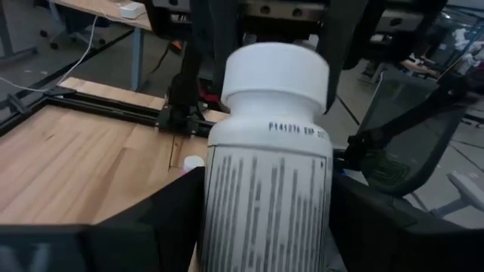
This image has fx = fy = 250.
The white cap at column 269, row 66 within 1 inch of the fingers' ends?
no
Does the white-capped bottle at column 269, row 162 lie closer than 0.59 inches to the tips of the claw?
no
